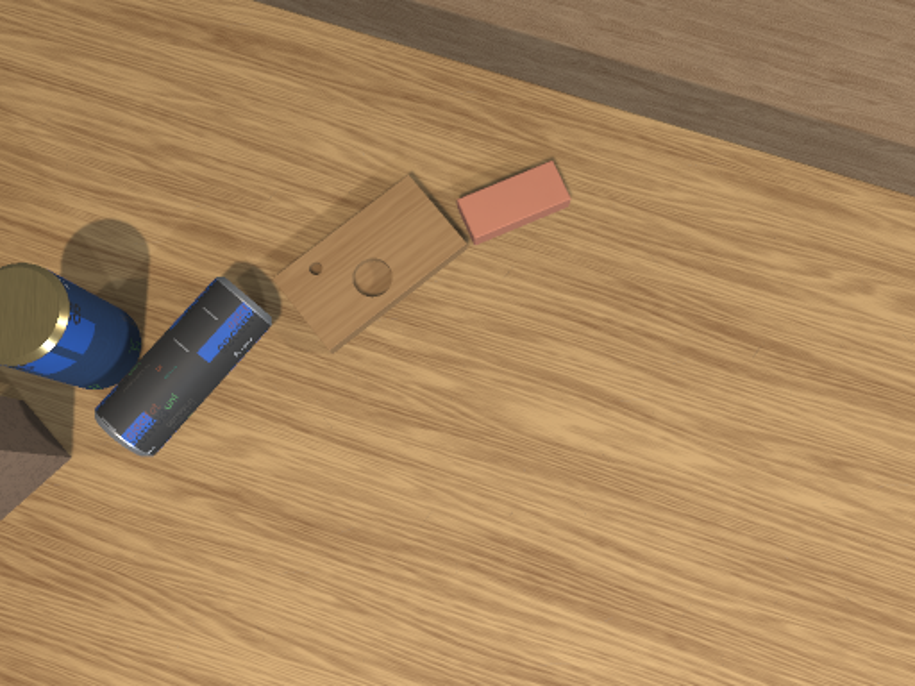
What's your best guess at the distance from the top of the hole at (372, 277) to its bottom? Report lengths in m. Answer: About 0.008m.
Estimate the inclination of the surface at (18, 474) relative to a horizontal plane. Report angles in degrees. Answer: About 90 degrees.
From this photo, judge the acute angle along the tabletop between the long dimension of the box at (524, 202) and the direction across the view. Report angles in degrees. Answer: About 23 degrees.
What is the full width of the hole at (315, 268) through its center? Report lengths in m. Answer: About 0.010m.
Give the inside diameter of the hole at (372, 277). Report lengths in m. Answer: About 0.030m.
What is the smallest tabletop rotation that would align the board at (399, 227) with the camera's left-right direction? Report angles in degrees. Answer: About 39 degrees.
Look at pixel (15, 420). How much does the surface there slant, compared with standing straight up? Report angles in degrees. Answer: About 0 degrees.
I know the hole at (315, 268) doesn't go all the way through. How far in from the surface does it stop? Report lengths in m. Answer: About 0.007m.
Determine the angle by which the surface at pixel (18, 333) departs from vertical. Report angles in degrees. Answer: About 90 degrees.
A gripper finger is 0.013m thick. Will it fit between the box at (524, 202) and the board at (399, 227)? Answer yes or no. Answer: No.
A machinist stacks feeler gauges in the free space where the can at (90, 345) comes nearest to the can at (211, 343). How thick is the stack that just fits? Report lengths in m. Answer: About 0.010m.
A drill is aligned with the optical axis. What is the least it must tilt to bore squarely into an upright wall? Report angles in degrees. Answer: About 79 degrees.
